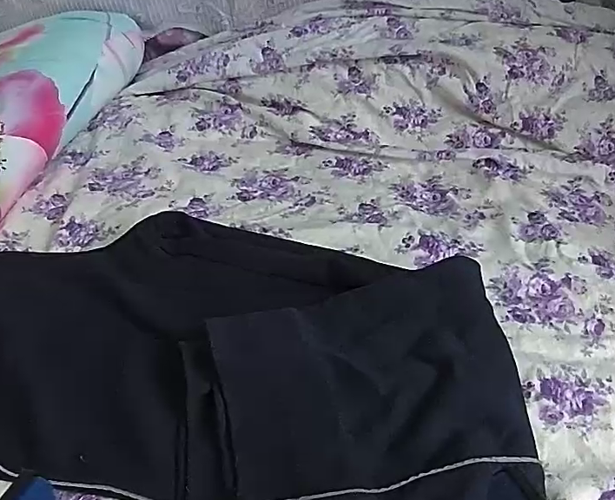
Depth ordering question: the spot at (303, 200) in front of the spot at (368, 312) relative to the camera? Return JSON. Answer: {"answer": false}
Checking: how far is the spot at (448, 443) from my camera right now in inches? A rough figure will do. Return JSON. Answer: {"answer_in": 10}
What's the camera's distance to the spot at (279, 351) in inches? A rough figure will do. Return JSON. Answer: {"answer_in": 12}
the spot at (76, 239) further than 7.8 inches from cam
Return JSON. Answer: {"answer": true}
